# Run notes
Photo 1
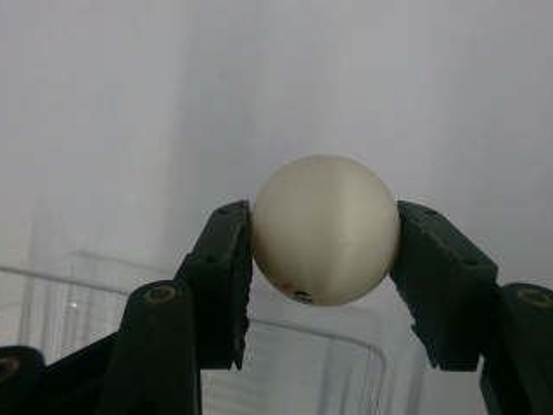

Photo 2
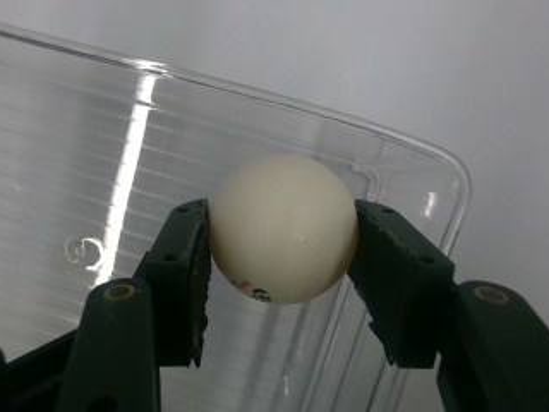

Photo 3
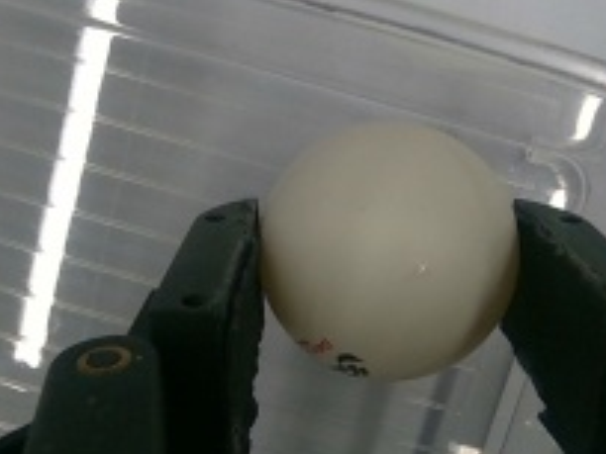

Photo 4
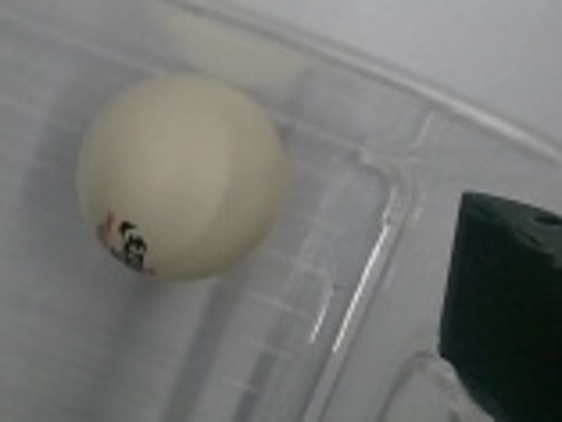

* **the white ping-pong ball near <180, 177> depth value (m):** 0.14
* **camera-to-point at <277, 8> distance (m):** 0.18
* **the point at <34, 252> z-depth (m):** 0.18
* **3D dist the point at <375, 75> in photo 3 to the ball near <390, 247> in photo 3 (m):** 0.07
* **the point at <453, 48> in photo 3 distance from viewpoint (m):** 0.14
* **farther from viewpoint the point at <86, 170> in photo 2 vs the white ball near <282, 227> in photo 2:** point at <86, 170> in photo 2
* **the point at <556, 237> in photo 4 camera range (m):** 0.09
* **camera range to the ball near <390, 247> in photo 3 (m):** 0.08
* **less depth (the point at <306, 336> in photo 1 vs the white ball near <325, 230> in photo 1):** white ball near <325, 230> in photo 1
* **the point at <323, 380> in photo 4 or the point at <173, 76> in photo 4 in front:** point at <173, 76> in photo 4
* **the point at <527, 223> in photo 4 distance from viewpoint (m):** 0.10
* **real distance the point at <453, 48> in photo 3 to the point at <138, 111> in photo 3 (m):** 0.07
